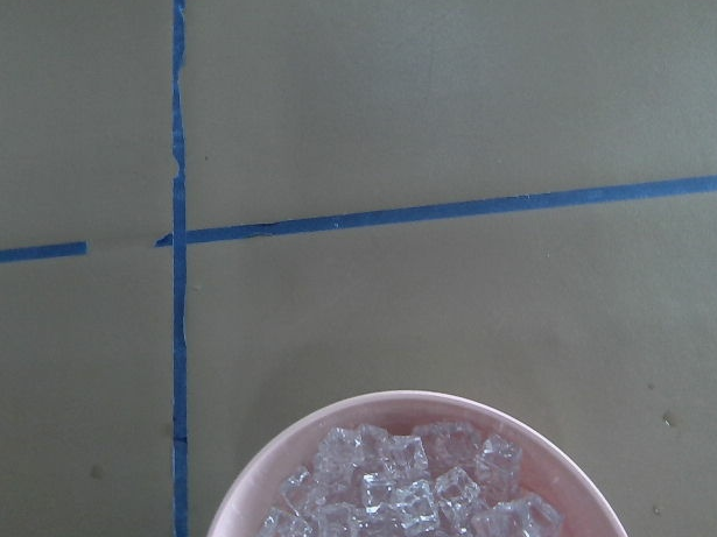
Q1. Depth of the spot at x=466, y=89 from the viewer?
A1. It's about 37.2cm away.

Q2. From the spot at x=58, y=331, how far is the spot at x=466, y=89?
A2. They're about 33.9cm apart.

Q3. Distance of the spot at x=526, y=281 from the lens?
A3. About 34.9cm from the camera.

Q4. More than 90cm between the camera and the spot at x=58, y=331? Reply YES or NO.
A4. NO

